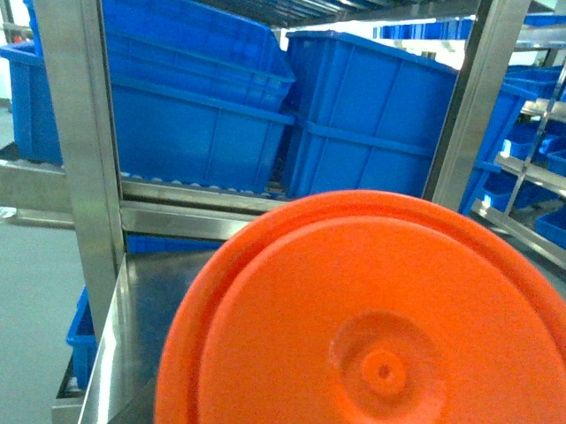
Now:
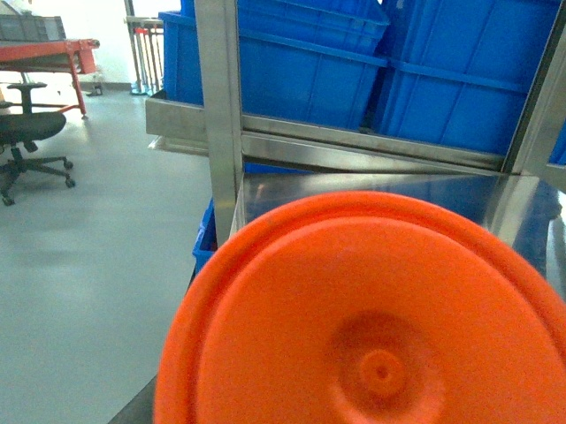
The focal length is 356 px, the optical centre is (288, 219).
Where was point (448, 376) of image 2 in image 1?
on the gripper
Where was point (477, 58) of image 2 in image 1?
[384, 122]
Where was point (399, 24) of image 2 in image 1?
[305, 82]
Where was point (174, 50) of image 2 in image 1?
[25, 98]
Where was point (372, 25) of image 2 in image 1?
[277, 81]
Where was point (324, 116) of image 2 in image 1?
[226, 176]
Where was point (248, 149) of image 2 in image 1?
[133, 224]
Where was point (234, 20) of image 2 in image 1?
[102, 73]
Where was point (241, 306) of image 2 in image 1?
moved
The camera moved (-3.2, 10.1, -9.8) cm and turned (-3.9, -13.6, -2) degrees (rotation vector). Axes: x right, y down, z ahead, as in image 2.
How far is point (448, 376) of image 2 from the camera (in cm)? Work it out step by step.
Match in image 1: it moves with the camera, so can't triangulate
Estimated depth ~ 7.8 cm
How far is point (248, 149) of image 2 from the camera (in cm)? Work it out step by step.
Match in image 1: (133, 224)
Lens distortion: small
With the camera's turn undone = (133, 224) rotated by (3.9, 13.6, 2) degrees = (226, 197)
Shift in y = 197 - 149 = 48 px
Pixels from centre = 197 - 219 = -22 px
Depth = (focal length * move down - pixels from centre * move ahead) / shift = (356 * 10.1 - (-22) * (-9.8)) / 48 = (3595.6 - 215.6) / 48 = 3380 / 48 = 70.4 cm
